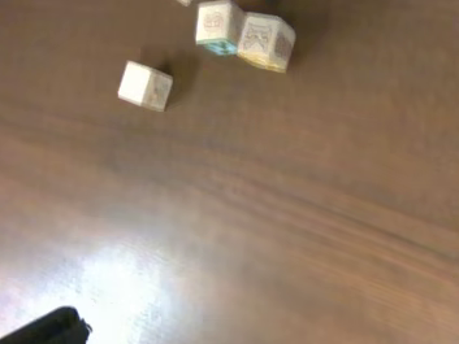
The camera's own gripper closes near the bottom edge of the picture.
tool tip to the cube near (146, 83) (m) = 0.308
